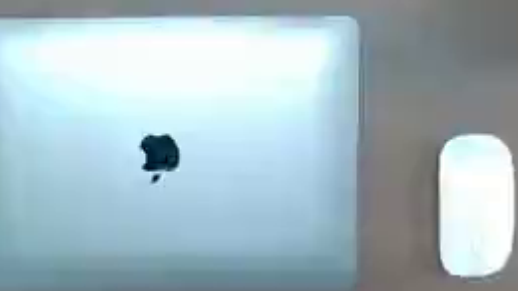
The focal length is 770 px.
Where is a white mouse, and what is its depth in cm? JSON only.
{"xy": [477, 170], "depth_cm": 59.9}
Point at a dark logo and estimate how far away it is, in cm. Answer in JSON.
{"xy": [158, 146], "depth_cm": 59.4}
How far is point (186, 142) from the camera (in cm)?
59.4
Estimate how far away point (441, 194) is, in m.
0.60
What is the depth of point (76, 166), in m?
0.60
